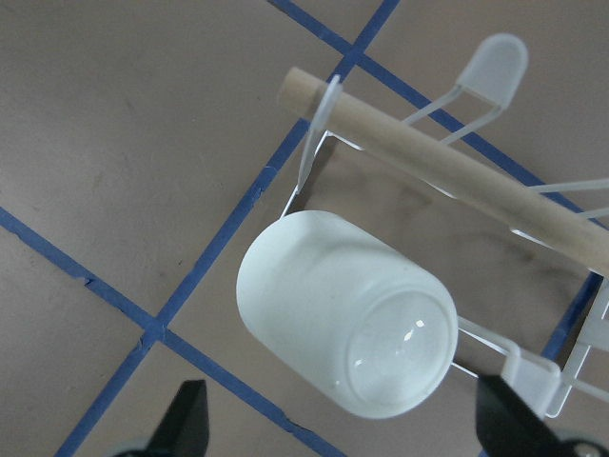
- Before grasping the wooden dowel, what lateral and vertical alignment move is needed (cm)?
- Roughly 1.5 centimeters right and 8.9 centimeters up.
